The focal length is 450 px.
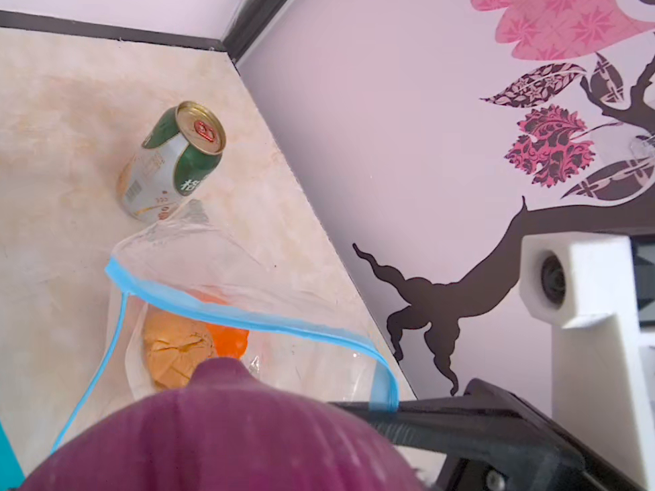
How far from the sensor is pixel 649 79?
563mm

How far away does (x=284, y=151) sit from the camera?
77.3cm

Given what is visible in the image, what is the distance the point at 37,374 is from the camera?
0.971 ft

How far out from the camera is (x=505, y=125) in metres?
0.63

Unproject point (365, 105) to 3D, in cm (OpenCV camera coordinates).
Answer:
(4.7, -19.0, 69.8)

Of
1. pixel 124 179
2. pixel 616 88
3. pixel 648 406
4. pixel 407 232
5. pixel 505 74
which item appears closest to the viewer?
pixel 648 406

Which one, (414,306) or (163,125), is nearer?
(163,125)

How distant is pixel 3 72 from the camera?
379 millimetres

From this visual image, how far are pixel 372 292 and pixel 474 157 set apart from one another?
0.758 ft

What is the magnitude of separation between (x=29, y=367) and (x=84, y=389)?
4.6 centimetres

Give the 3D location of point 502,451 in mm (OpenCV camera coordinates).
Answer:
(59, 70, 181)

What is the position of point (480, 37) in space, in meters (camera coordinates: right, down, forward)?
(0.175, -0.236, 0.620)

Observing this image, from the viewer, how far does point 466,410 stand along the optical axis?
0.20m

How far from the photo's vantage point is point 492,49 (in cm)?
61.7

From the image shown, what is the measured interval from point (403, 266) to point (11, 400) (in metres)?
0.56

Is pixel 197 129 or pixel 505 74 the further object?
pixel 505 74

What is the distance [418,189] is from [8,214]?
53.0 cm

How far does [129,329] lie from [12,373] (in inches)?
4.09

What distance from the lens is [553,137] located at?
1.997 ft

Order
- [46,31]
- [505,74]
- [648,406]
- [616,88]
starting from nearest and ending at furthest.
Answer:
1. [648,406]
2. [46,31]
3. [616,88]
4. [505,74]

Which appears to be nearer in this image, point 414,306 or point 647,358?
point 647,358

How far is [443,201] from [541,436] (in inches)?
19.95

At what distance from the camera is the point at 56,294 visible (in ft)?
1.09
